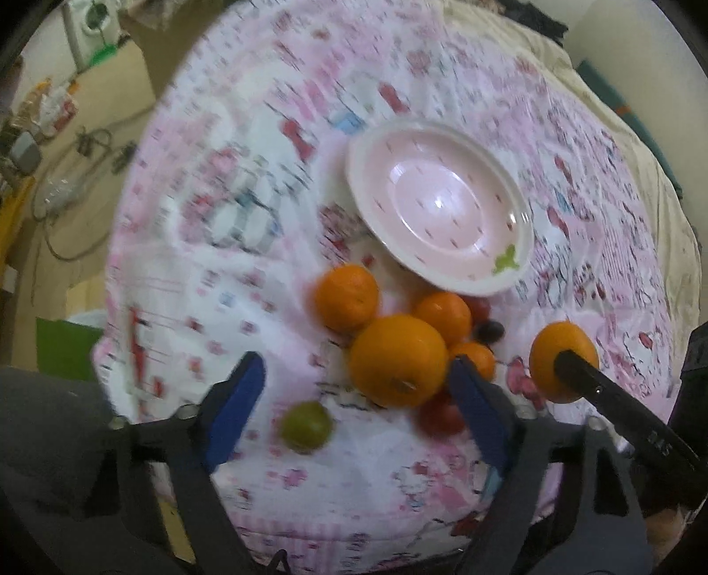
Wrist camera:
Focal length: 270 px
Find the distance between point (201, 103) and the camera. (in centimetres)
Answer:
about 21.7cm
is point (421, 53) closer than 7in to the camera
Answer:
no
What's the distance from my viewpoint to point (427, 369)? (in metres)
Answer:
about 0.146m
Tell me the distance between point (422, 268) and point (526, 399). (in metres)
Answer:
about 0.156m
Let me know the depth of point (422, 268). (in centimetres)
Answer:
about 19.1cm
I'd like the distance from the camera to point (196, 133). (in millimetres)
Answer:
about 202mm
